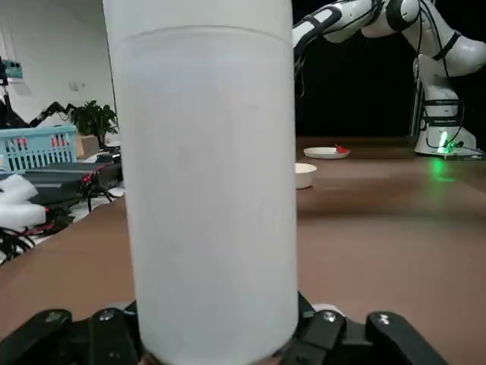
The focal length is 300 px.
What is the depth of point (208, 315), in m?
0.09
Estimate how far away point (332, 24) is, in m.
1.13
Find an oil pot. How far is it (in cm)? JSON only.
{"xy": [203, 183], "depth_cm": 7.9}
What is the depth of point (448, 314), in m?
0.30
